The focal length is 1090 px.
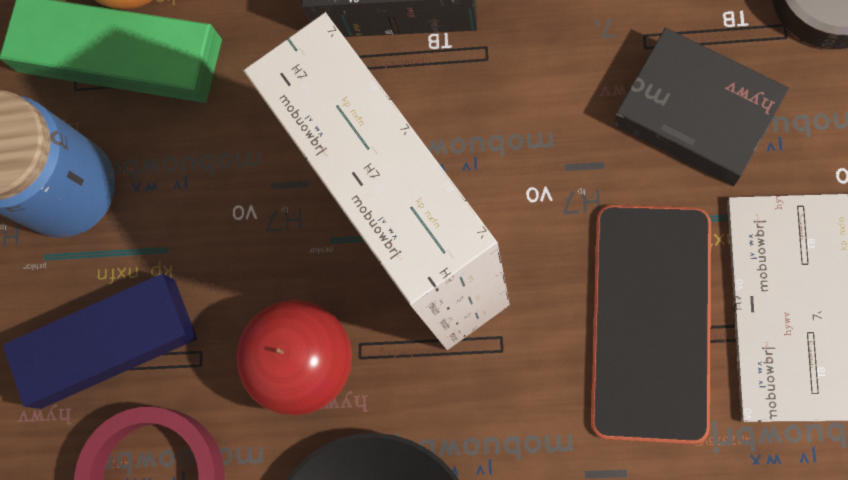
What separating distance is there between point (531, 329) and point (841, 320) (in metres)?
0.20

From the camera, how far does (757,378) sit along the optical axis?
0.72 metres

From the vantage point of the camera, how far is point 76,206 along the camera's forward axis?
0.75 metres

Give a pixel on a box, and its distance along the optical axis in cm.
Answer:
(700,106), 73.9 cm

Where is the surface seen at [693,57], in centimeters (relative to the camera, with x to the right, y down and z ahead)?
(18.5, -12.5, 74.6)

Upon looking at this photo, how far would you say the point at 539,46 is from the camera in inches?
31.11

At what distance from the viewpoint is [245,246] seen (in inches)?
30.83

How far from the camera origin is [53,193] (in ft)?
2.35

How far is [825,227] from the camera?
733 millimetres

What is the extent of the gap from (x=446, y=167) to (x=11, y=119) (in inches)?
11.53

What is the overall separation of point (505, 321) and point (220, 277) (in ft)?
0.68

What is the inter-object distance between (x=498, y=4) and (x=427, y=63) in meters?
0.07

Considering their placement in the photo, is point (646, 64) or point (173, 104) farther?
point (173, 104)

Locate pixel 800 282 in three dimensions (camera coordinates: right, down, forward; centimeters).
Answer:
(25.2, 2.8, 72.8)

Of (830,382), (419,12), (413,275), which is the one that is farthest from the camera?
(419,12)

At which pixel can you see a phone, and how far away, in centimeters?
[652, 324], 73.3 centimeters

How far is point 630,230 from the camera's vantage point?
748mm

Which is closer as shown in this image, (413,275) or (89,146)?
(413,275)

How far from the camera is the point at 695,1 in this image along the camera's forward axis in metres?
0.79
